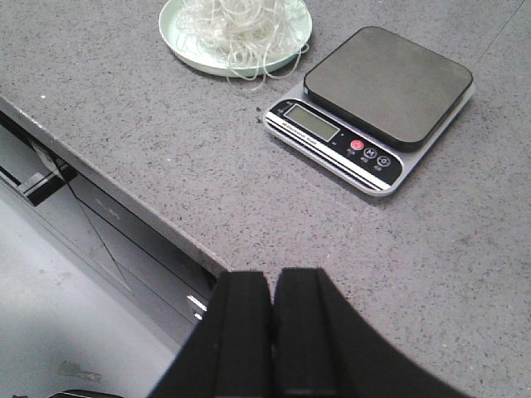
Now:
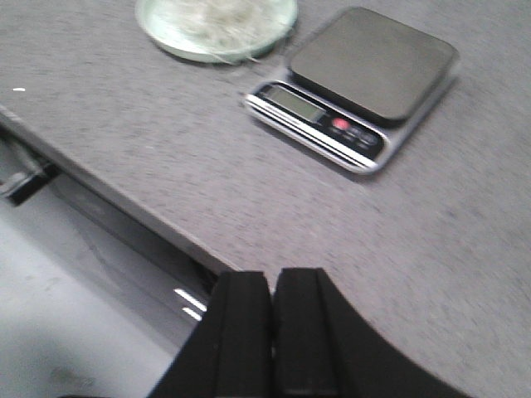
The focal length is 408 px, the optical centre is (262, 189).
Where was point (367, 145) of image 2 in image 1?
[382, 168]
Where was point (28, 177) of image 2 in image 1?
[46, 177]
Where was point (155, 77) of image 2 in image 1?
[175, 90]
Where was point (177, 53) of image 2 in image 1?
[196, 66]
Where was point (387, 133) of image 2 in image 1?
[402, 156]
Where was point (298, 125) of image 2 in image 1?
[314, 144]
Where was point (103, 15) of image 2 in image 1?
[126, 25]
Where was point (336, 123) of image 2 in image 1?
[352, 144]
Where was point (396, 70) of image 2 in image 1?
[414, 92]
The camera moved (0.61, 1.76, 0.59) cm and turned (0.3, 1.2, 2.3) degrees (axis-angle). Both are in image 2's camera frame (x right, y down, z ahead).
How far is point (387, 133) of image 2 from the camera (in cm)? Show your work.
Same point in image 1: (402, 156)
Lens distortion: small
Without the rotation = (402, 156) rotated by (-0.3, -1.2, -2.3) degrees = (391, 153)
Disparity in y = 153 - 133 = 20 px
Pixels from centre = 153 - 189 = -36 px
Depth = (focal length * move down - pixels from centre * move ahead) / disparity = (408 * 1.76 - (-36) * 0.59) / 20 = (718.08 - (-21.24)) / 20 = 739.32 / 20 = 37.0 cm
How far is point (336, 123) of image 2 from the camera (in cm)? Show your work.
Same point in image 1: (352, 144)
Lens distortion: small
Without the rotation = (352, 144) rotated by (-0.3, -1.2, -2.3) degrees = (341, 143)
Disparity in y = 143 - 123 = 20 px
Pixels from centre = 143 - 189 = -46 px
Depth = (focal length * move down - pixels from centre * move ahead) / disparity = (408 * 1.76 - (-46) * 0.59) / 20 = (718.08 - (-27.14)) / 20 = 745.22 / 20 = 37.3 cm
